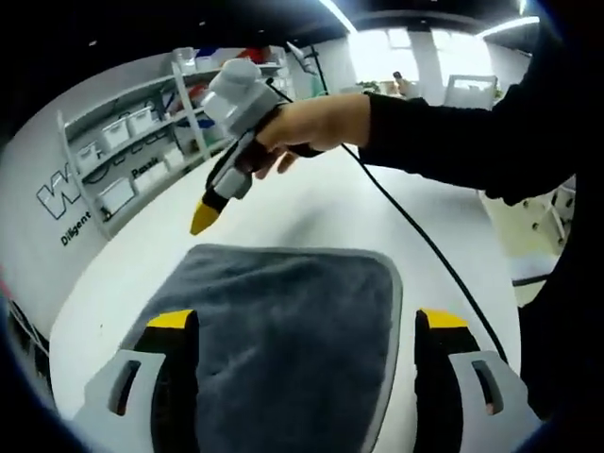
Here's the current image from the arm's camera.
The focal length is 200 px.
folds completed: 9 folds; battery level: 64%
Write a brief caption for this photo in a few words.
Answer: Hand holding a yellow-tipped device over a table
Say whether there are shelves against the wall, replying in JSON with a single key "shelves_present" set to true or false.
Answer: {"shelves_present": true}
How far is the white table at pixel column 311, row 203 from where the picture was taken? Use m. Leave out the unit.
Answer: 0.346
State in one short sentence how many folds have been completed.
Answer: 9 folds have been completed.
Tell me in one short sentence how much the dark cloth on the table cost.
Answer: The photo can't show what the cloth cost.
